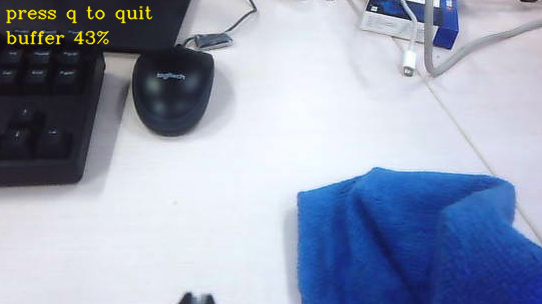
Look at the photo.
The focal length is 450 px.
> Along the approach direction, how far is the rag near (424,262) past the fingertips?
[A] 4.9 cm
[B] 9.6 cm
B
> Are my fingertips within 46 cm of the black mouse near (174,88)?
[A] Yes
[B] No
A
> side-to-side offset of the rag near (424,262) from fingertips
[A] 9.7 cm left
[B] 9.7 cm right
B
